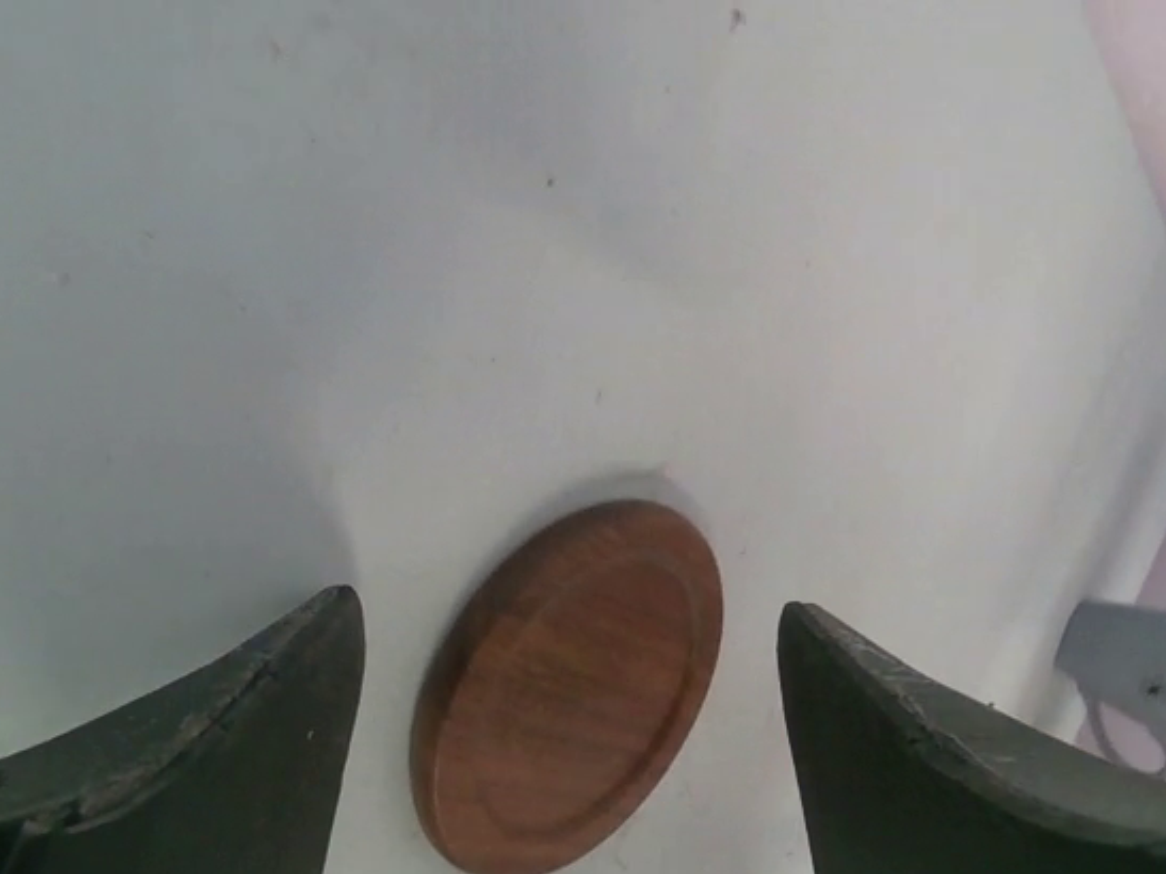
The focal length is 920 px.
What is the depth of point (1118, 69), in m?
0.303
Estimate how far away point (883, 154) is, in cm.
22.5
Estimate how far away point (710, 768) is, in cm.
26.7
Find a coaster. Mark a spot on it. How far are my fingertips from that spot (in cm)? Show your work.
Where the fingertips would meet: pixel (566, 623), depth ≈ 14.9 cm
Coaster: pixel (572, 670), depth ≈ 19.5 cm
Ahead = object depth - fingertip depth = 19.5 - 14.9 = 4.6 cm
Right of the fingertips ≈ 0.0 cm
Down from the fingertips ≈ 1.6 cm
Distance = √(ahead² + right² + down²) = √(4.6² + 0.0² + 1.6²) = 4.9 cm
